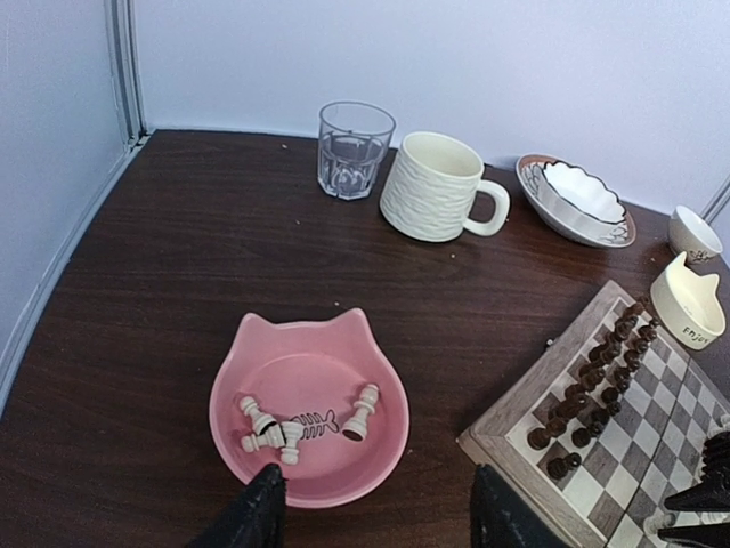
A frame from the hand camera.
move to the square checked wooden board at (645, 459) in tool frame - 0.231 meters right / 0.155 meters down / 0.108 meters forward
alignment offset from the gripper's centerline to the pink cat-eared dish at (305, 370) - 0.055 meters left / 0.085 meters down
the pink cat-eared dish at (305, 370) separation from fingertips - 0.191 meters
